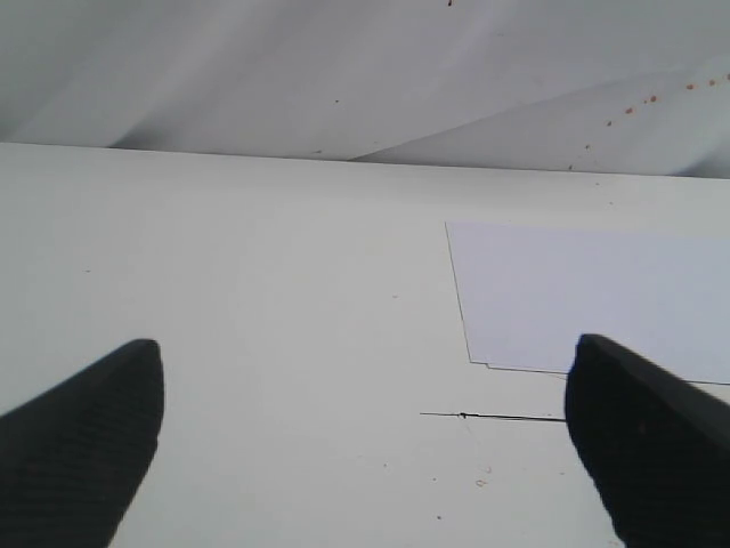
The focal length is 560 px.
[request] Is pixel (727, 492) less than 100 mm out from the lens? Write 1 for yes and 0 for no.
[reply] 1
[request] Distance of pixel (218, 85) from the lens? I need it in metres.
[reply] 0.64 m
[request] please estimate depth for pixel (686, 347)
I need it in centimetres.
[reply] 44 cm
